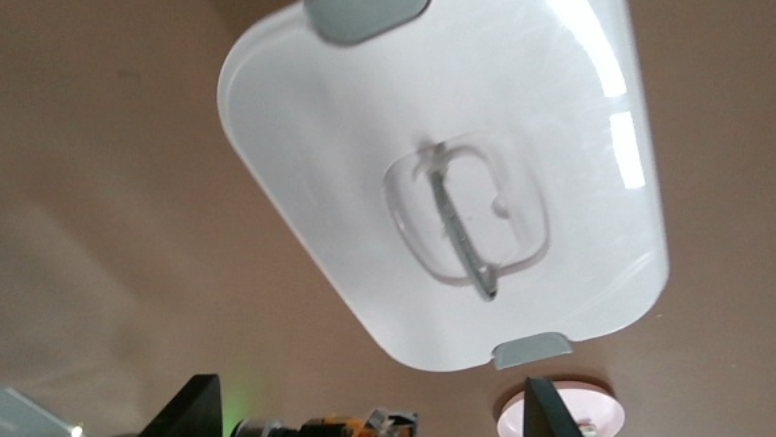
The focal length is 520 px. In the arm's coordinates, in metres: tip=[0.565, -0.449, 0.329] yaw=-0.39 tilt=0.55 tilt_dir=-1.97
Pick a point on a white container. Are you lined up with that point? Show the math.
White container: pixel (502, 94)
Spot straight below the gripper: (385, 135)
Gap right in the picture ≈ 0.066 m
Gap up in the picture ≈ 0.026 m
Picture right, in the arm's axes = (cos(yaw), sin(yaw)) = (cos(-0.39), sin(-0.39)) = (0.925, -0.380)
Picture up, in the arm's axes = (-sin(yaw), cos(yaw)) = (0.380, 0.925)
Move = gap right × picture right + gap up × picture up = 0.066 × (0.925, -0.380) + 0.026 × (0.380, 0.925) = (0.071, -0.001) m
New position = tip + move = (0.565, -0.449) + (0.071, -0.001) = (0.636, -0.450) m
Distance to move = √(0.071² + (-0.001)²) = 0.071 m
Lined up (within 0.02 m)? 0.071 ≥ 0.02, so no
